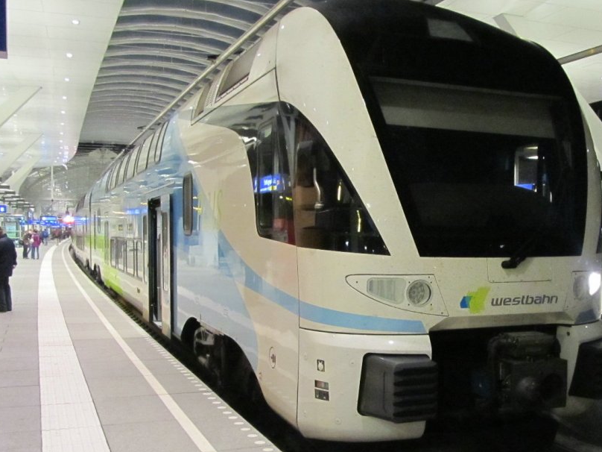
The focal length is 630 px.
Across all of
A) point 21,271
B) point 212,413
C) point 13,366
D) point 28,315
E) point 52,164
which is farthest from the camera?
point 52,164

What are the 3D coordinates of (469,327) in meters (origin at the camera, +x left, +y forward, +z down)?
(-1.07, 3.95, 0.64)

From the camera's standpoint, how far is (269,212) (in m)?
4.34

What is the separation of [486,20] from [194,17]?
8482 mm

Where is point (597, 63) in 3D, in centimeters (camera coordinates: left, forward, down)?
(-738, 1539, -405)

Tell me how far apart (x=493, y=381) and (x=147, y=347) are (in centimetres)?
506

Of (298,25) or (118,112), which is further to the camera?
(118,112)

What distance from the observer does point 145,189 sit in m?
9.66

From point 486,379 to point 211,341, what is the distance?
291 centimetres

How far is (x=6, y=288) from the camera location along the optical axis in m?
11.7

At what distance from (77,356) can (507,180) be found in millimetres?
5422

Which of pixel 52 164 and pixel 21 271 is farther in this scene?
pixel 52 164

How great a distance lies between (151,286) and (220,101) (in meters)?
4.20

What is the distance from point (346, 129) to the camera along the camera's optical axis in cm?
381

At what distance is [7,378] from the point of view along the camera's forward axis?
6.36m

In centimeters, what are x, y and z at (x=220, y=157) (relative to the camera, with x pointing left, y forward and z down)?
(70, 552, -60)

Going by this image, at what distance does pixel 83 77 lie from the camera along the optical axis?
67.7 ft

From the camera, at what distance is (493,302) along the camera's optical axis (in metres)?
4.00

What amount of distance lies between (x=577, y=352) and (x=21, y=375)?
5.27m

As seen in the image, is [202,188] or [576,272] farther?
[202,188]

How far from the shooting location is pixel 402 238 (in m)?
3.77

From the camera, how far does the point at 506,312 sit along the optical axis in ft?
13.3

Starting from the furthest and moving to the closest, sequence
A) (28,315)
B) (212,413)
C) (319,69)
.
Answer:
1. (28,315)
2. (212,413)
3. (319,69)
